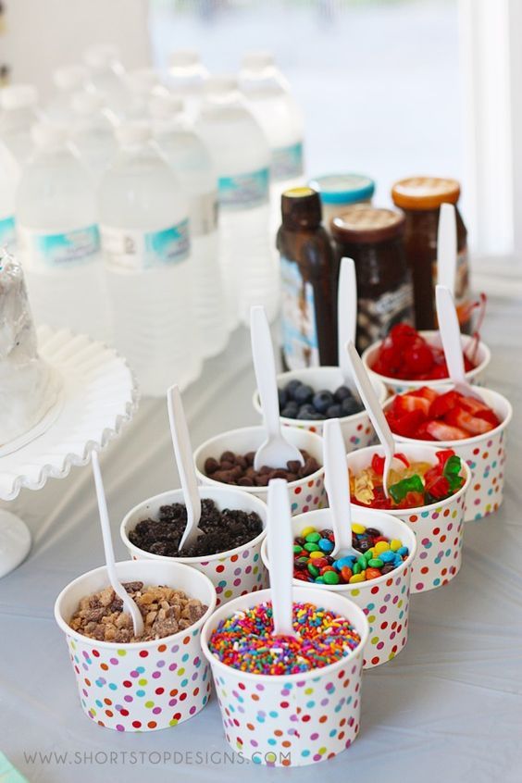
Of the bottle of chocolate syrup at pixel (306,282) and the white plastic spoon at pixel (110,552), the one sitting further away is the bottle of chocolate syrup.
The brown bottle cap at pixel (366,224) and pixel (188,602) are 16.5 inches apart.
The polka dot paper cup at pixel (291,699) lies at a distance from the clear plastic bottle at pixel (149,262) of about 18.7 inches.
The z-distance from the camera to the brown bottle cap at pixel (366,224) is 51.3 inches.
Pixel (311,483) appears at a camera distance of 43.3 inches.
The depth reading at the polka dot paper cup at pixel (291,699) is 35.9 inches.
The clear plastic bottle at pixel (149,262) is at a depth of 50.8 inches.
